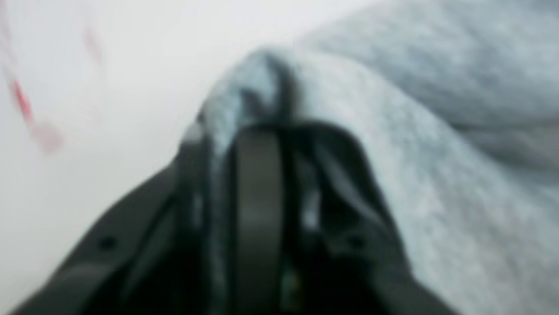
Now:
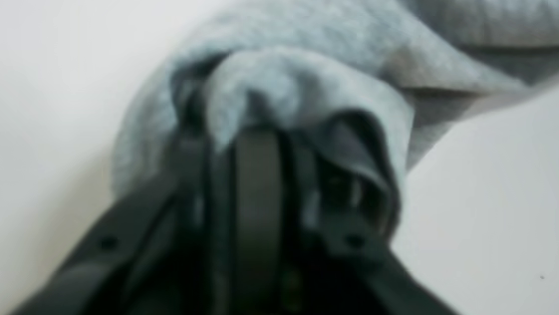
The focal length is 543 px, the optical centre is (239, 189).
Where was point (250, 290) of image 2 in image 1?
on the gripper
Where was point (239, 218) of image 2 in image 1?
on the gripper
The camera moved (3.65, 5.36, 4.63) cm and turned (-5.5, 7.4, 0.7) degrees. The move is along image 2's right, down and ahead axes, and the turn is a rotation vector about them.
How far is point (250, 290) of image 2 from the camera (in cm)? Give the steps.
Match in image 1: it moves with the camera, so can't triangulate
Depth by eye ≈ 9.3 cm
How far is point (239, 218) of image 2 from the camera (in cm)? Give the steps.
Match in image 1: it moves with the camera, so can't triangulate
Depth by eye ≈ 9.1 cm
